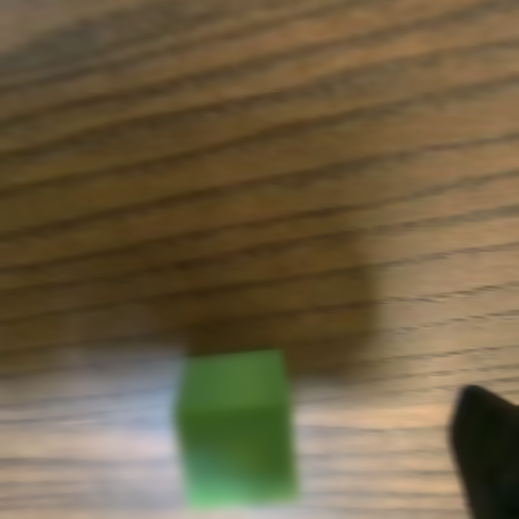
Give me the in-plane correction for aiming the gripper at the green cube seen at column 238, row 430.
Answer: right: 0.2 inches / down: 0.3 inches
